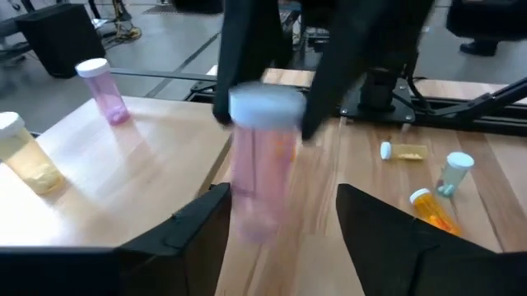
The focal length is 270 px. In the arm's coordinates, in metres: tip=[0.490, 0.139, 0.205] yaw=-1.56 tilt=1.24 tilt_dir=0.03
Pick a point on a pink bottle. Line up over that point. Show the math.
Pink bottle: at (266, 106)
Spot straight below the gripper: (292, 274)
Error right in the picture ~ -0.007 m
Error up in the picture ~ 0.010 m
Picture right, in the arm's axes = (cos(yaw), sin(yaw)) = (cos(-1.56), sin(-1.56)) = (0.011, -1.000)
Picture up, in the arm's axes = (-sin(yaw), cos(yaw)) = (1.000, 0.011)
Move = error right * picture right + error up * picture up = -0.007 * (0.011, -1.000) + 0.010 * (1.000, 0.011) = (0.010, 0.007) m
New position = tip + move = (0.490, 0.139) + (0.010, 0.007) = (0.500, 0.146) m
Length of the move = sqrt(0.010**2 + 0.007**2) = 0.012 m
Lined up to begin with (within 0.02 m)? 0.012 < 0.02, so yes
